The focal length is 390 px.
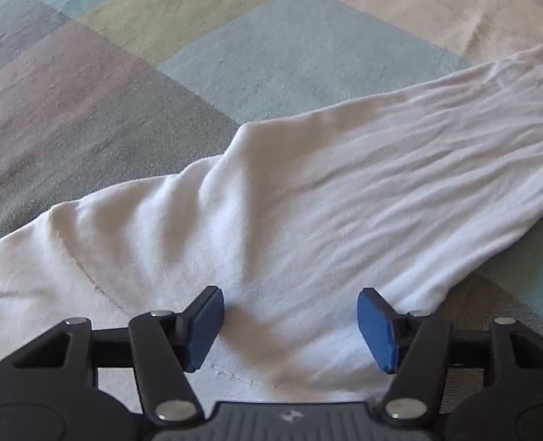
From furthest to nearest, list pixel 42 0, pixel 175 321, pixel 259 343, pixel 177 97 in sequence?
pixel 42 0 > pixel 177 97 > pixel 259 343 > pixel 175 321

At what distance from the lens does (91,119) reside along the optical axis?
0.221 m

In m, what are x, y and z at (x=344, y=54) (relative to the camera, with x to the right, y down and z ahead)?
(0.052, -0.119, 0.260)

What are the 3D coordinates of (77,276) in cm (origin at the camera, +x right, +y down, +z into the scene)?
(-9.0, 2.7, 16.5)

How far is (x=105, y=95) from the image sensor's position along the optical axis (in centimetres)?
23.3

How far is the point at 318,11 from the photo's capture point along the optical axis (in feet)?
0.950

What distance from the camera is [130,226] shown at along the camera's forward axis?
180 millimetres

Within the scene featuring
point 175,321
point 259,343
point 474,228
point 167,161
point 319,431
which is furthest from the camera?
point 167,161

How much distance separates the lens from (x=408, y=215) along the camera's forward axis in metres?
0.188

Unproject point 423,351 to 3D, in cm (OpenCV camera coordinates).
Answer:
(3.4, 3.0, 8.2)

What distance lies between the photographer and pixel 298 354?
0.151m

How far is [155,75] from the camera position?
0.243 metres

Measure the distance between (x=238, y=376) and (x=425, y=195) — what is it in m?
0.129

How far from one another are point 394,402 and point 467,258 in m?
0.128

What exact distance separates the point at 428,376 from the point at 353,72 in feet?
0.735

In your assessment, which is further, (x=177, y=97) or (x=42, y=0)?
(x=42, y=0)

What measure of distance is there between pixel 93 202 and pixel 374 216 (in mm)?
139

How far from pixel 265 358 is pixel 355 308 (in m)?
0.044

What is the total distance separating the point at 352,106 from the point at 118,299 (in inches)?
6.59

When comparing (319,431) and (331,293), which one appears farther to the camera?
(331,293)

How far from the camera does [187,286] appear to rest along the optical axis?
16.8 cm

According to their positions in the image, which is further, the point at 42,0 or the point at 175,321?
the point at 42,0

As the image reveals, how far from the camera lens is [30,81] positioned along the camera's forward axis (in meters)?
0.240
